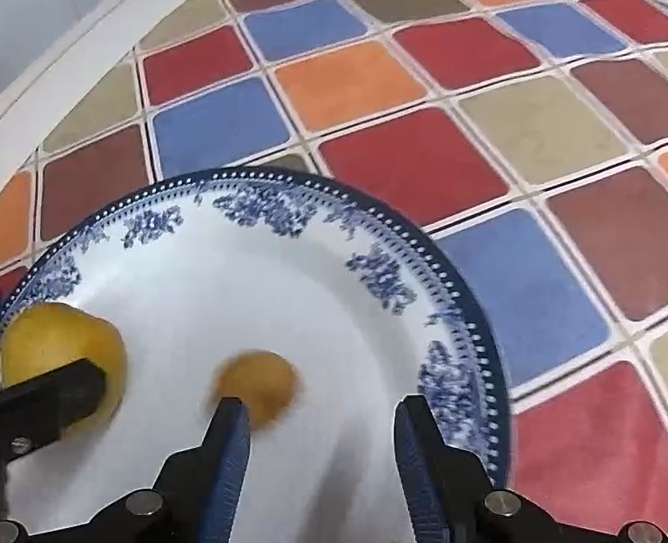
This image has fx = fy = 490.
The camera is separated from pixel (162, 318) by 7.4 inches.
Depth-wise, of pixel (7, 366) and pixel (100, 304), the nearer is pixel (7, 366).
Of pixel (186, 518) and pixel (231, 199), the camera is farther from pixel (231, 199).
